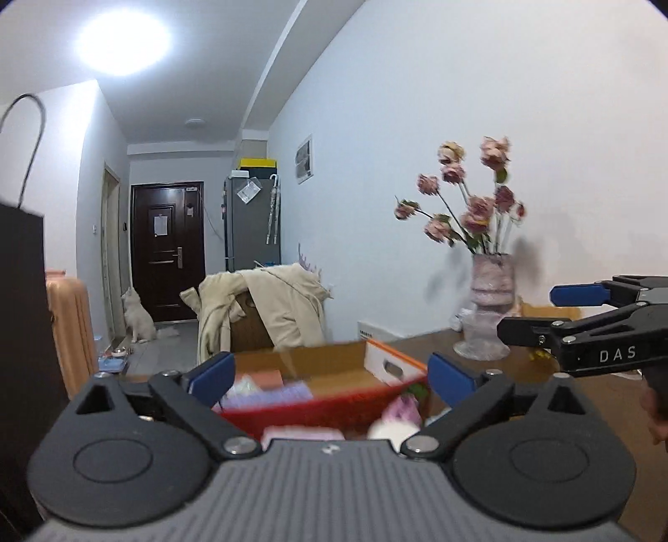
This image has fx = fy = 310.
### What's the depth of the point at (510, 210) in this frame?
70.0 centimetres.

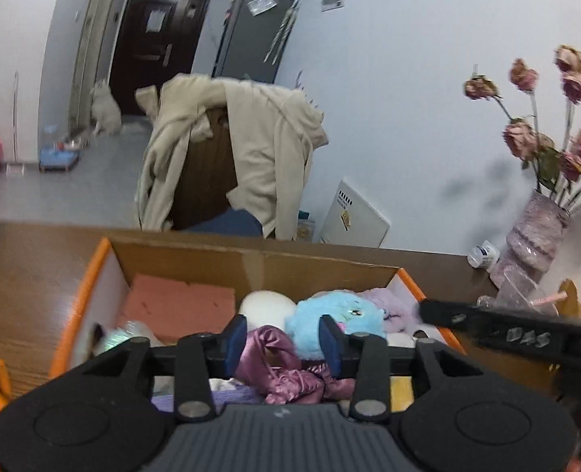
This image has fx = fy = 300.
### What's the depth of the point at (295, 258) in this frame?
30.5 centimetres.

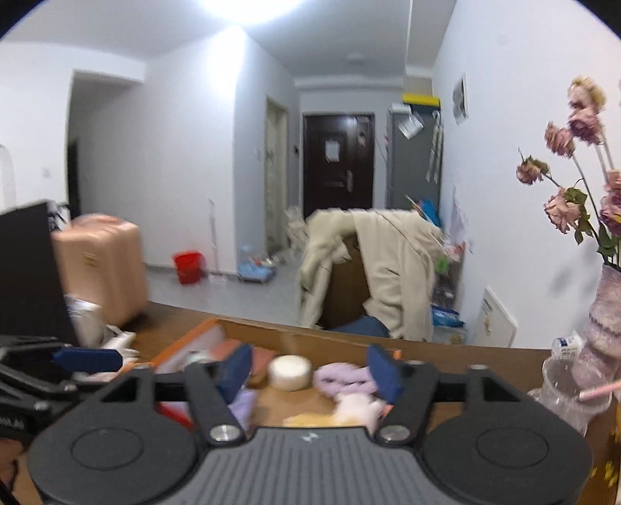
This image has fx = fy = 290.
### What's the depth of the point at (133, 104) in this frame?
247.8 centimetres.

